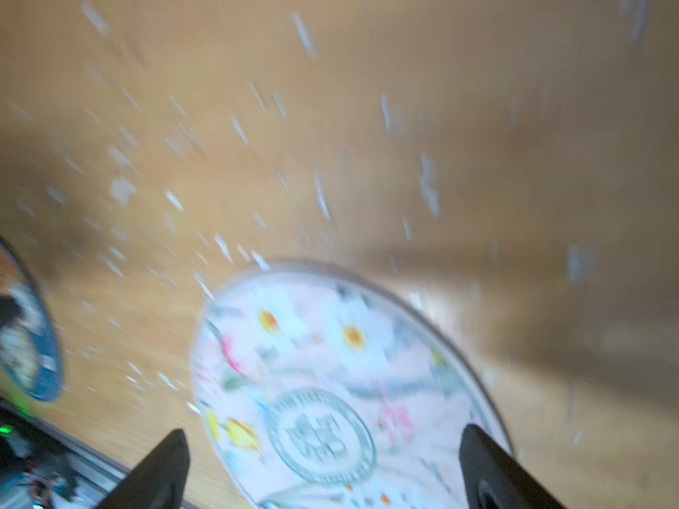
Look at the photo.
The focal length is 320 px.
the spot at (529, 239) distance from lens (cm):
11
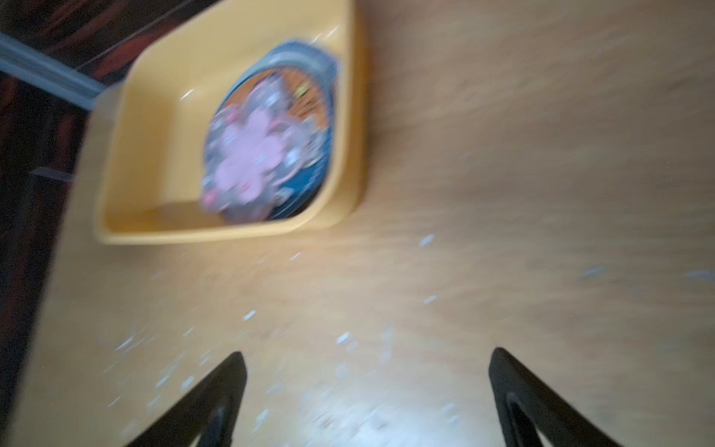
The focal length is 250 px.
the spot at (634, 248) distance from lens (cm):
16
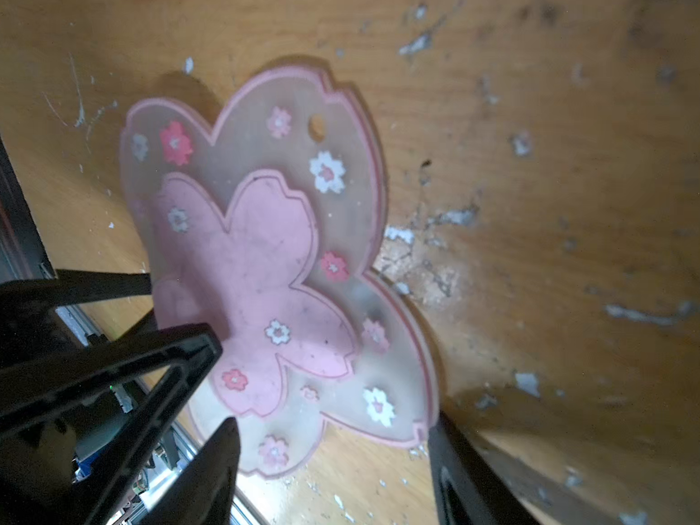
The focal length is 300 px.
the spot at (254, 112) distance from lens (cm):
9
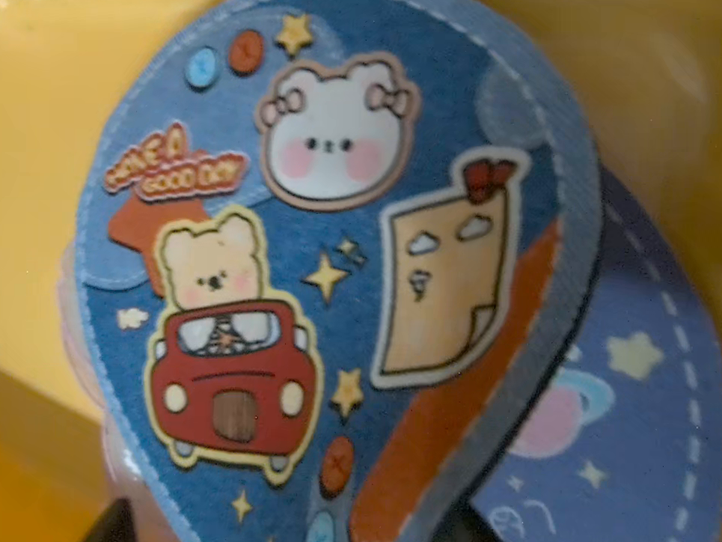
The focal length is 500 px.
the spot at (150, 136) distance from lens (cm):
17
